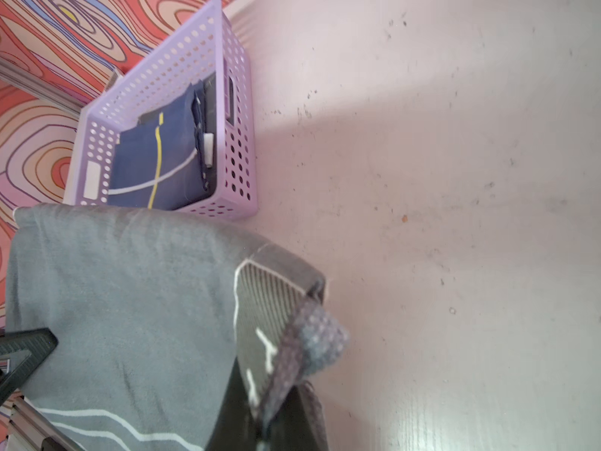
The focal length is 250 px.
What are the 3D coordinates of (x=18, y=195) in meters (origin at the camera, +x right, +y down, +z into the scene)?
(-0.713, -0.072, 0.551)

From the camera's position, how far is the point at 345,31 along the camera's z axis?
1.011 feet

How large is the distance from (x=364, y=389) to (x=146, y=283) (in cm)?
20.0

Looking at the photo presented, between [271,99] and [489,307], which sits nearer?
[489,307]

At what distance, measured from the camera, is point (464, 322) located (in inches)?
8.41

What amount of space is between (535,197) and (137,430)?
1.098 feet

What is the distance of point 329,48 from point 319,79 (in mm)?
38

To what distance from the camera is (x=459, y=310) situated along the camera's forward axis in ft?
0.710

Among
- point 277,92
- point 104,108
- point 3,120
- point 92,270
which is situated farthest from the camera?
point 3,120

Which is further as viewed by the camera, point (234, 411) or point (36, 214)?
point (36, 214)

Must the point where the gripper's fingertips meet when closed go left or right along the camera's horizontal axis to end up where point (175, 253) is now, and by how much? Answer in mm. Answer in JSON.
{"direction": "left", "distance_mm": 49}

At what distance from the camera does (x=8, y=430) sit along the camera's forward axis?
474 mm

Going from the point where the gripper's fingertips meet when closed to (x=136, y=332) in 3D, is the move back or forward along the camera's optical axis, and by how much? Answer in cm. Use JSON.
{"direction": "forward", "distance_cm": 5.8}

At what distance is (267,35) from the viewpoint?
36.6 centimetres

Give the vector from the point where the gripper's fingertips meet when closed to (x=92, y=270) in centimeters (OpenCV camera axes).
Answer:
(-13.0, -2.2, 6.0)

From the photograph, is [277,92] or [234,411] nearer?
[234,411]

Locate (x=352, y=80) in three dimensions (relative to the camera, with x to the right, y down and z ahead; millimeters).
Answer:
(56, -151, 291)

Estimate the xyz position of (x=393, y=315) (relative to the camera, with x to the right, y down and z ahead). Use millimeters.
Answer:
(79, 73, 233)

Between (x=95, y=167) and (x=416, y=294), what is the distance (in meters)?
0.550

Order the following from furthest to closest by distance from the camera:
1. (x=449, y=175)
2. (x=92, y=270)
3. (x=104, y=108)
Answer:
(x=104, y=108)
(x=449, y=175)
(x=92, y=270)

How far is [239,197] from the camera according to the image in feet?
0.895

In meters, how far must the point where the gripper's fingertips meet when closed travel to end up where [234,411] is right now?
0.036

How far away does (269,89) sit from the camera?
34.2cm

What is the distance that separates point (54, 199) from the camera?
0.620 metres

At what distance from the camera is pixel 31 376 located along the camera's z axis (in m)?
0.183

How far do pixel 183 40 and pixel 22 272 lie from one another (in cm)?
32.5

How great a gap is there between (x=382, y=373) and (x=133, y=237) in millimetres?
220
